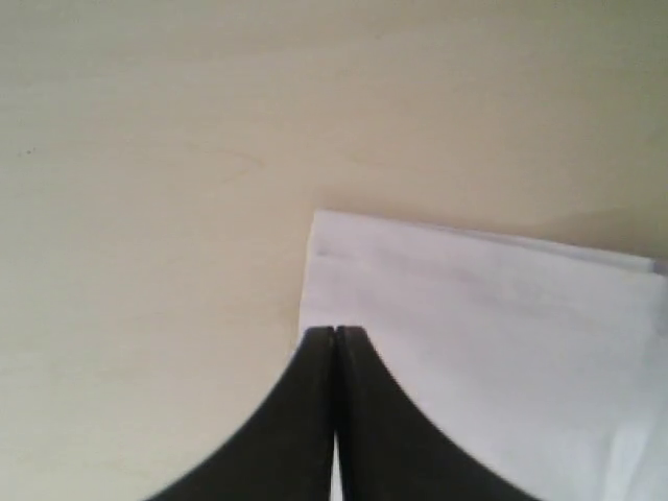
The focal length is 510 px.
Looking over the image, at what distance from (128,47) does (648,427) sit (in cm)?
25.5

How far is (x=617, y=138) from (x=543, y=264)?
56 mm

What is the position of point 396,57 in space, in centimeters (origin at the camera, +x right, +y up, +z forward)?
(2.5, 6.7, 20.4)

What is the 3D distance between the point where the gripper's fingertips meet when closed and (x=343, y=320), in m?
0.088

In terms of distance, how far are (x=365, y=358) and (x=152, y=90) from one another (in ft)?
0.525

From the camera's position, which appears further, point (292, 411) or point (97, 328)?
point (97, 328)

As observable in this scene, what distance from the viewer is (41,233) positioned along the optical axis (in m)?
0.214

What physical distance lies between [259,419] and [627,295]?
0.572 ft

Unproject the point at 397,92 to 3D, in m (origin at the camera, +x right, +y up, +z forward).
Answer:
(0.026, 0.054, 0.204)

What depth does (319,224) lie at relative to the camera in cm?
20.7

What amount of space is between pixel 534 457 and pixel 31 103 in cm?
24.8

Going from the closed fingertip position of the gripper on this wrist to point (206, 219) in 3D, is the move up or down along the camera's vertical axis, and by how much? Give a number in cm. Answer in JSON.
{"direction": "up", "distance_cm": 3.5}

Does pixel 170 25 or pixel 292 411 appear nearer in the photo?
pixel 292 411

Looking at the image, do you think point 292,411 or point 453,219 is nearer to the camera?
point 292,411

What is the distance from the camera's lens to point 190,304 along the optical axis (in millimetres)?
211

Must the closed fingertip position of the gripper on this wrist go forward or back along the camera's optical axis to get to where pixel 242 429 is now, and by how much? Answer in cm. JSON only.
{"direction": "back", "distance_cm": 4.4}

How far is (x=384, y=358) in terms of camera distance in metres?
0.207

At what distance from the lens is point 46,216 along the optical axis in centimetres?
21.4

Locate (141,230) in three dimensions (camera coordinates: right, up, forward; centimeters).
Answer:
(-7.8, -0.1, 21.2)

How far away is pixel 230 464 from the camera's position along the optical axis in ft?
0.214

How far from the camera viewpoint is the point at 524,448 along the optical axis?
8.04 inches

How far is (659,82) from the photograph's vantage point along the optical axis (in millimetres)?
198

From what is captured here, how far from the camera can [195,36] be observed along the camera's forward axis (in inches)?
8.24

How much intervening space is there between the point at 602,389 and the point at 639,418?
0.058 feet

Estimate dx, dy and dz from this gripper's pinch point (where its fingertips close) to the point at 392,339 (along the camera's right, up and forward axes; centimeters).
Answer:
(2.3, -1.3, 8.6)
